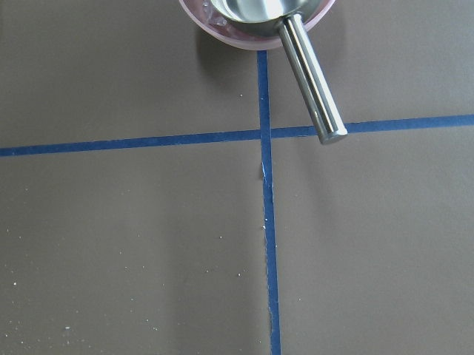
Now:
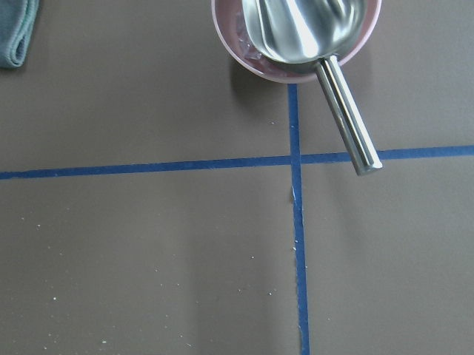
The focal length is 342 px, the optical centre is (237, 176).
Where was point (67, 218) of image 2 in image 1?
[26, 199]
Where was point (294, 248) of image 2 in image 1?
[264, 227]
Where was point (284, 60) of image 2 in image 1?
[244, 20]
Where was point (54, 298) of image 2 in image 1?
[14, 283]
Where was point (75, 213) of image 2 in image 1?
[34, 193]
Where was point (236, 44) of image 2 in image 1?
[200, 9]
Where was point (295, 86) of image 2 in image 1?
[265, 55]
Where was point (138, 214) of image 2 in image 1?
[101, 193]
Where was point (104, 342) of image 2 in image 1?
[67, 327]
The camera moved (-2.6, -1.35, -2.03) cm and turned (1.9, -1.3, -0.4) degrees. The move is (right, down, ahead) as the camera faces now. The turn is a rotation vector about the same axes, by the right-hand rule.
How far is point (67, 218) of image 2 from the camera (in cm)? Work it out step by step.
Match in image 1: (26, 199)
Lens distortion: small
Without the rotation = (26, 199) rotated by (-1.9, 1.3, 0.4) degrees = (36, 209)
Shift in x = 36 − 67 = -31 px
Pixels from centre = 36 − 237 = -201 px
Depth = (focal length × move right − pixels from centre × move ahead) / shift = (342 × (-2.6) − (-201) × (-2.03)) / (-31) = (-889.2 − 408.03) / (-31) = -1297.23 / (-31) = 41.8 cm
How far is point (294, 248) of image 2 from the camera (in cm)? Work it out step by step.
Match in image 1: (264, 227)
Lens distortion: small
Without the rotation = (264, 227) rotated by (-1.9, 1.3, 0.4) degrees = (272, 239)
Shift in x = 272 − 294 = -22 px
Pixels from centre = 272 − 237 = 35 px
Depth = (focal length × move right − pixels from centre × move ahead) / shift = (342 × (-2.6) − 35 × (-2.03)) / (-22) = (-889.2 − (-71.05)) / (-22) = -818.15 / (-22) = 37.2 cm
